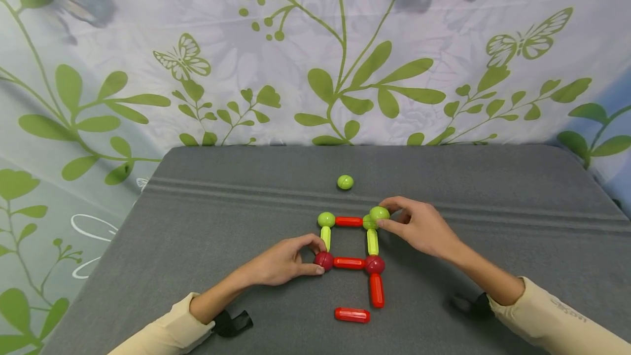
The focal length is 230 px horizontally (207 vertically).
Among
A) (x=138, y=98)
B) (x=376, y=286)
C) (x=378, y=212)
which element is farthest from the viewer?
(x=138, y=98)

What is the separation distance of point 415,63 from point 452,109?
6.18 inches

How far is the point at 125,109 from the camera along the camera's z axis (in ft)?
1.832

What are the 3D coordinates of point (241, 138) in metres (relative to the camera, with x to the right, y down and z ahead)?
(-0.188, -0.118, 0.623)

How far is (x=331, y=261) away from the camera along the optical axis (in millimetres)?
394

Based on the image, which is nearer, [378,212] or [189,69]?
[378,212]

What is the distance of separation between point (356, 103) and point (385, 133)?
126mm

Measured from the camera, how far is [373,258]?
393 mm

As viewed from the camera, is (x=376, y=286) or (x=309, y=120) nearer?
(x=376, y=286)

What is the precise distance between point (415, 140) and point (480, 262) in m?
0.361

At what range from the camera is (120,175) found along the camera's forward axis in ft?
1.985

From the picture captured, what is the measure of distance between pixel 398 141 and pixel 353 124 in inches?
5.08

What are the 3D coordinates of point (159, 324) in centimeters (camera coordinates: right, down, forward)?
(-19.2, 20.5, 29.2)

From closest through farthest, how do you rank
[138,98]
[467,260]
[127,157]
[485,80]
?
[467,260], [485,80], [138,98], [127,157]

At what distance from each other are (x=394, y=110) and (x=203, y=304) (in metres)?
0.520

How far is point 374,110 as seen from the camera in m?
0.522

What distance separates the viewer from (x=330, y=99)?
1.635ft

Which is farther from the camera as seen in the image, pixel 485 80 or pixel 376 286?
pixel 485 80

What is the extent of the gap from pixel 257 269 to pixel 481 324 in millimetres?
327

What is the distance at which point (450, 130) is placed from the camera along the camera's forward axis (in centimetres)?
55.9

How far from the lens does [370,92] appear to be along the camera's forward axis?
0.481 metres

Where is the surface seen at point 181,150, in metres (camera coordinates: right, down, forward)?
(-0.354, -0.085, 0.631)

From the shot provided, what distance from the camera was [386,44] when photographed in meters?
0.402
